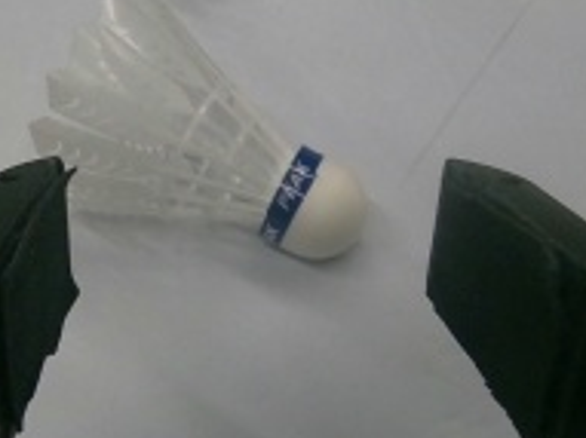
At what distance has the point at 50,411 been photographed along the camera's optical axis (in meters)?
0.154

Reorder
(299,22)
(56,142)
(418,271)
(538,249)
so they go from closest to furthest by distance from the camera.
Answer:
(538,249) < (56,142) < (418,271) < (299,22)

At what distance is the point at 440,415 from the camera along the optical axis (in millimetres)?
153

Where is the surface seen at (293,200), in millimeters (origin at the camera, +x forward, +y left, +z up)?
(160, 1, 4)

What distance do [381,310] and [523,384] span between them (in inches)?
3.28

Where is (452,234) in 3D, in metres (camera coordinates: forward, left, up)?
(0.099, -0.022, -0.002)

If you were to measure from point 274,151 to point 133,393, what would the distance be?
0.220 feet

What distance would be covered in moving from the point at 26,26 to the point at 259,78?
99 mm

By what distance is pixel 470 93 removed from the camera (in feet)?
0.694

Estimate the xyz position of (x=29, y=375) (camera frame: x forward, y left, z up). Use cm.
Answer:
(7.7, 3.2, -1.9)

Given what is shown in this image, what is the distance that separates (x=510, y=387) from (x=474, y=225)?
0.021 meters

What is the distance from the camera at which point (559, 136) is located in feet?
0.654

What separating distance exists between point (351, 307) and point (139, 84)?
0.075m

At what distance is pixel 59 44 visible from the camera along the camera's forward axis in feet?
0.775

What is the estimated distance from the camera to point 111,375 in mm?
160

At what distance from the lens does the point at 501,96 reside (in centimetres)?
21.0

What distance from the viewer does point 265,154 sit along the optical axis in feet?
0.529

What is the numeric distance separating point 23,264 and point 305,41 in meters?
0.173

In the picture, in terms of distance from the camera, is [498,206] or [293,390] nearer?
[498,206]

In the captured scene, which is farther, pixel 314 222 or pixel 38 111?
pixel 38 111

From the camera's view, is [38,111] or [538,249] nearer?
[538,249]

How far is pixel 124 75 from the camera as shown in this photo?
0.150 meters

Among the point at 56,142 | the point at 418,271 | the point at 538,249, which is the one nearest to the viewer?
the point at 538,249
